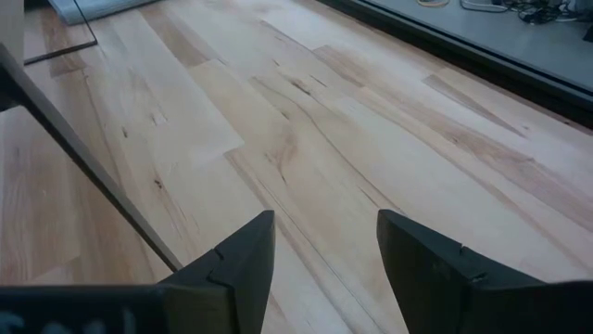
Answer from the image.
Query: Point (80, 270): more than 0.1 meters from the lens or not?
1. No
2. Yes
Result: 2
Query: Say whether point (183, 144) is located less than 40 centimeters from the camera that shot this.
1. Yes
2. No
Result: 1
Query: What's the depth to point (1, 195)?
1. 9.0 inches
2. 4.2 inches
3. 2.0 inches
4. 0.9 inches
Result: 1
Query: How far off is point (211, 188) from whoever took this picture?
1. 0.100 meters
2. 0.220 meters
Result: 2
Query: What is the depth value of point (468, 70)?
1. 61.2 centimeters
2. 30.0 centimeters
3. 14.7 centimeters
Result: 2
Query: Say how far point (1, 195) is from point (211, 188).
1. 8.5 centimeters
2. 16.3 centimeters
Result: 2
